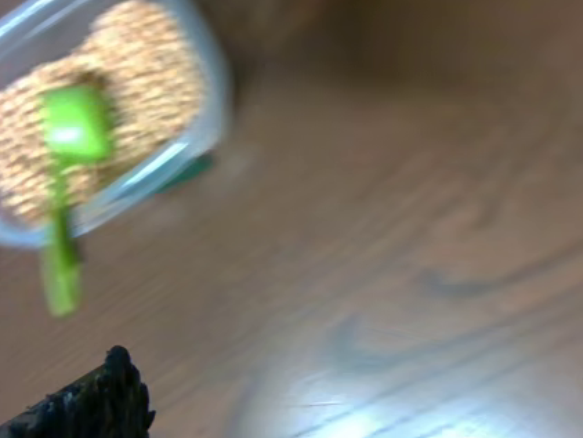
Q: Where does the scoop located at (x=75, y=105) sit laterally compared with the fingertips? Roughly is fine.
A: 15 centimetres left
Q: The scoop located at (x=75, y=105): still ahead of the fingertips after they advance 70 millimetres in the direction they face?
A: yep
